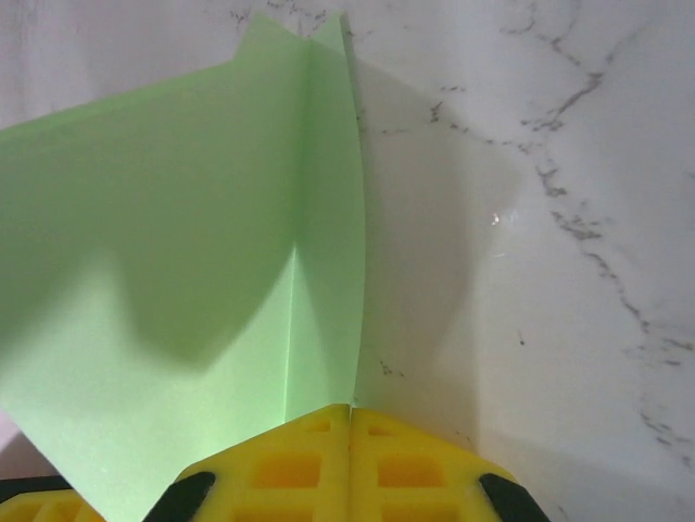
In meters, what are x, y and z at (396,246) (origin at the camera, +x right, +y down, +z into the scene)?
(0.010, -0.004, 0.085)

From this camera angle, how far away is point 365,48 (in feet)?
0.28

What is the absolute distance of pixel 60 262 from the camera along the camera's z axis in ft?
0.27

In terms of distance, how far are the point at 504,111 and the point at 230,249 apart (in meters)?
0.06

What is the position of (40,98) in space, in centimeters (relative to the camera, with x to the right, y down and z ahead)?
(-27.3, -14.8, 37.7)

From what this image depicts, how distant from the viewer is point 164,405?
10.1 centimetres

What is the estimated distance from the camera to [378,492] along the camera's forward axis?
5.9 centimetres

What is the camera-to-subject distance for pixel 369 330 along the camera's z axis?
9.3cm

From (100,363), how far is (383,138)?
7.6 cm

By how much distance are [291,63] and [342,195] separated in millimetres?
31

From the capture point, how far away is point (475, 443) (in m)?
0.08

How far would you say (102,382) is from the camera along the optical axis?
0.09 meters

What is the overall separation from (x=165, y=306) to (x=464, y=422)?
67 millimetres

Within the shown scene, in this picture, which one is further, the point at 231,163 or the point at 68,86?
the point at 68,86

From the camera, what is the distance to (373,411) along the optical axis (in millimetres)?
86

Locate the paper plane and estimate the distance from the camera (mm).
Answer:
(196,272), 96 mm

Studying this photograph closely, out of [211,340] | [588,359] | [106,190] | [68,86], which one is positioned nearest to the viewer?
[588,359]

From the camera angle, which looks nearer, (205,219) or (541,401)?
(541,401)
